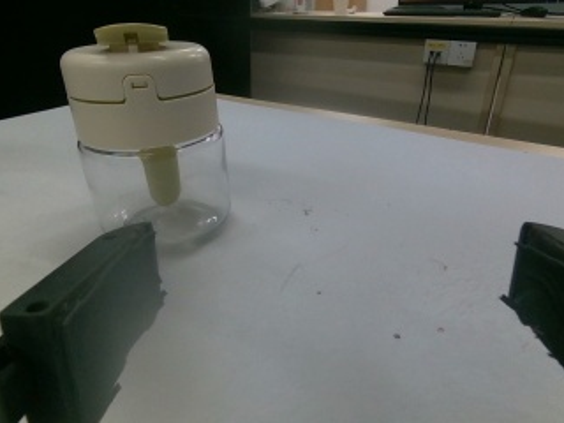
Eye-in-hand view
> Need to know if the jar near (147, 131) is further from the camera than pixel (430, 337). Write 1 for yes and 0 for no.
1
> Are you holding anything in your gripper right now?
No, the gripper's jaws are open with nothing between them.
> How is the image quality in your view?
The image is somewhat dim and slightly soft, but the main things in view are still easy to make out.
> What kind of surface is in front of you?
A white tabletop with small dark marks
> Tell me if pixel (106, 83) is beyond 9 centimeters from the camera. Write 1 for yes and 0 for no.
1
